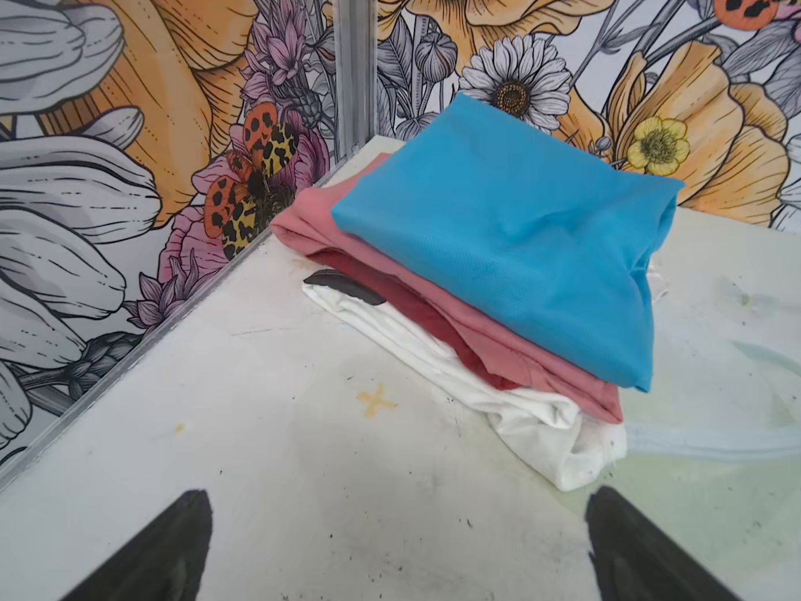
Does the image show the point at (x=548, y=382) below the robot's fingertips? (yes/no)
No.
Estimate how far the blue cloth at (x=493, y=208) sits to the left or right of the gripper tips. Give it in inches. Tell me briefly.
Around 2.1in right.
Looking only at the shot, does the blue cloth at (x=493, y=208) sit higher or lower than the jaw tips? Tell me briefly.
The blue cloth at (x=493, y=208) is higher in the shot.
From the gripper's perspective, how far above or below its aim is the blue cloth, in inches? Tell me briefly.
1.0in up in the wrist view.
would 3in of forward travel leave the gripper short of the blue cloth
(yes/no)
Yes
